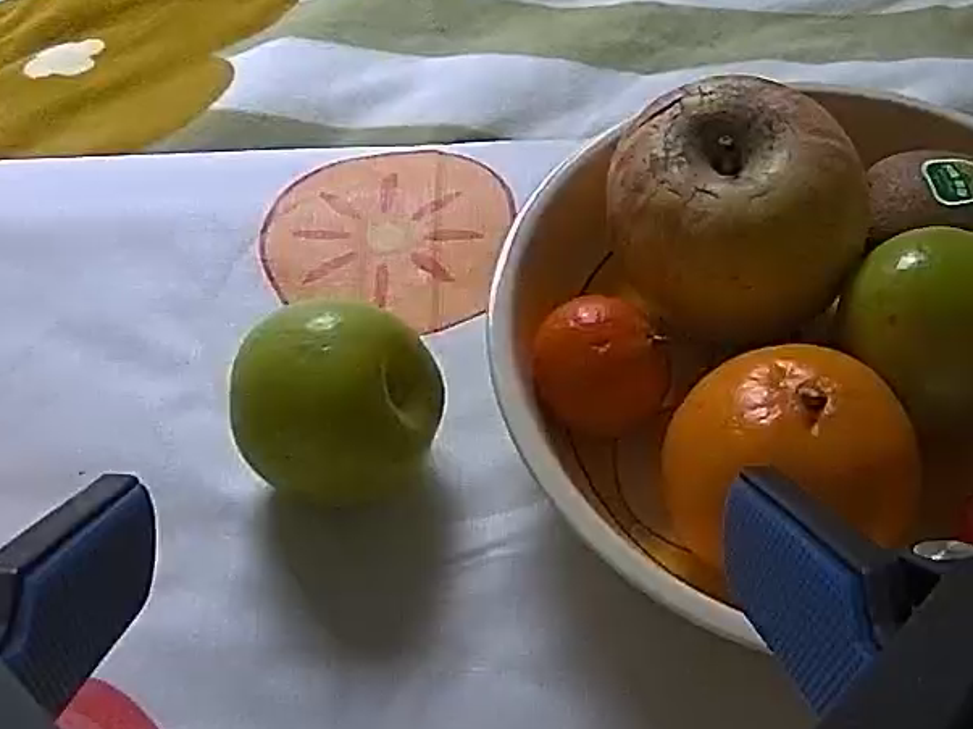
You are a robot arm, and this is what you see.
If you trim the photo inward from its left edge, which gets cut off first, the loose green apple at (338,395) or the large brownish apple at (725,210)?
the loose green apple

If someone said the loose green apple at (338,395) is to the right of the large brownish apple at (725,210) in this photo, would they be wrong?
yes

